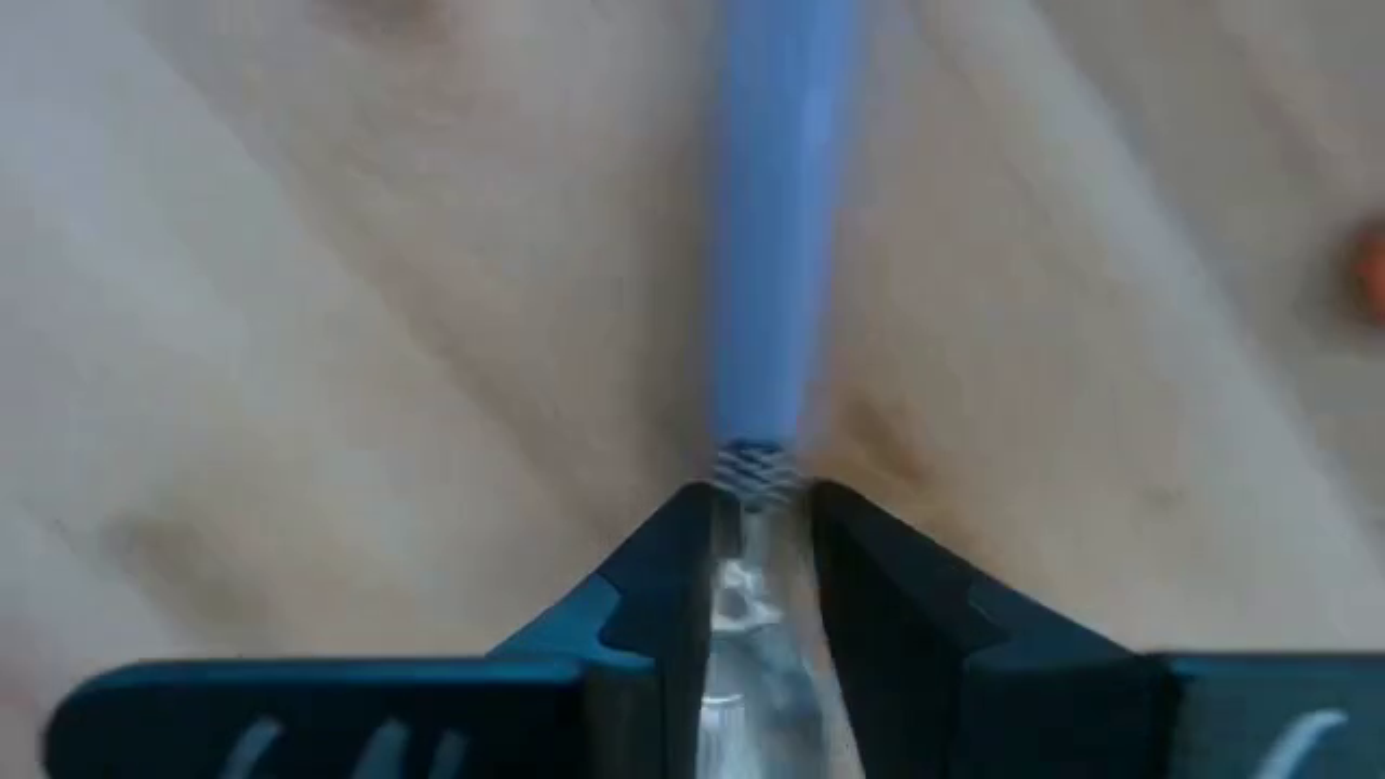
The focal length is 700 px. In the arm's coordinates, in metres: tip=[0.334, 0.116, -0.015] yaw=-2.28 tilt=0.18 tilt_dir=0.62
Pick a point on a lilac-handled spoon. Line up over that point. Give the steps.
Lilac-handled spoon: pixel (771, 195)
Spot straight below the gripper: (772, 511)
Gap right in the picture ≈ -0.001 m
Gap up in the picture ≈ 0.048 m
Picture right, in the arm's axes = (cos(yaw), sin(yaw)) = (cos(-2.28), sin(-2.28)) = (-0.651, -0.759)
Picture up, in the arm's axes = (-sin(yaw), cos(yaw)) = (0.759, -0.651)
Move = gap right × picture right + gap up × picture up = -0.001 × (-0.651, -0.759) + 0.048 × (0.759, -0.651) = (0.037, -0.030) m
Goal = tip + move = (0.334, 0.116) + (0.037, -0.030) = (0.371, 0.086) m
Length of the move = √(0.037² + (-0.030)²) = 0.048 m
Lined up before the move (within 0.02 m)? 0.048 ≥ 0.02, so no
